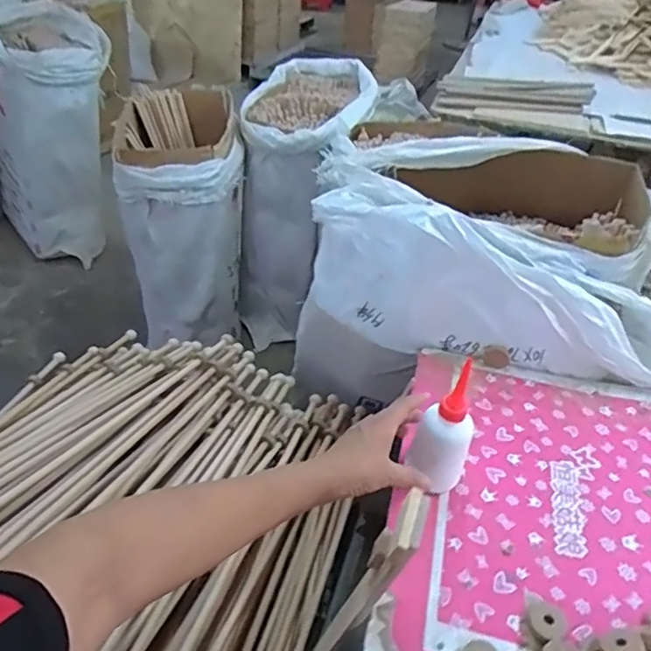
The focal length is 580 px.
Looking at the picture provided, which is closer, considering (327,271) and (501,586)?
(501,586)

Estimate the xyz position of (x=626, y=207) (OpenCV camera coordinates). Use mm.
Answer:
(542, -212, 1038)

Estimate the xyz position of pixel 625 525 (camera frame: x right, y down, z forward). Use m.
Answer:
(0.327, 0.218, 0.627)

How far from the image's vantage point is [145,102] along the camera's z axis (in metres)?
1.562

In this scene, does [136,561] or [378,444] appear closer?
[136,561]

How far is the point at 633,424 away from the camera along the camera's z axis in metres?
0.741

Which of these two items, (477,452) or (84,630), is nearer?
(84,630)

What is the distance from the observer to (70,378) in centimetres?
97.6

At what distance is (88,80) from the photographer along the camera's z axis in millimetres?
1809

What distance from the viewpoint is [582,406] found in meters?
0.764

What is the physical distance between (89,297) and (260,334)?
2.000 ft

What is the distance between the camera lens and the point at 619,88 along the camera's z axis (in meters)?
1.756

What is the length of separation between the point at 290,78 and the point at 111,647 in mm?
1475

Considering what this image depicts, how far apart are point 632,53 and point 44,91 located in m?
1.898

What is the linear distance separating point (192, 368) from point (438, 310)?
1.270 ft

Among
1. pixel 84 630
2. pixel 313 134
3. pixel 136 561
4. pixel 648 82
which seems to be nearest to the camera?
pixel 84 630

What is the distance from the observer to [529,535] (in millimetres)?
611

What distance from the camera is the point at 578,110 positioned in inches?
62.65

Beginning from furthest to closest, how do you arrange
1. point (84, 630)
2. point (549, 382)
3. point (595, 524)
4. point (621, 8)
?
point (621, 8)
point (549, 382)
point (595, 524)
point (84, 630)

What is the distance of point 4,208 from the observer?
6.800ft

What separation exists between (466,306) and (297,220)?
33.37 inches

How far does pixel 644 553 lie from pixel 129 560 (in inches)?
20.51

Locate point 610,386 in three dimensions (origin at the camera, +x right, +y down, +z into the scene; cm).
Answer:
(39.5, 8.4, 79.7)
